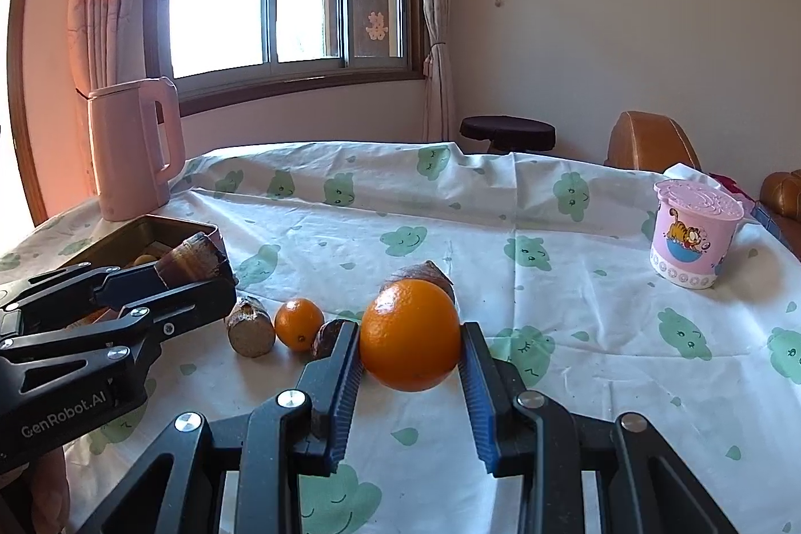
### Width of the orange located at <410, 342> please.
That'd be about 32 mm.

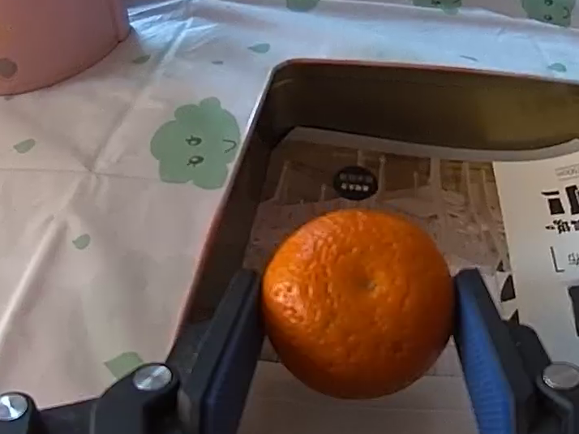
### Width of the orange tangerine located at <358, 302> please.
That'd be about 42 mm.

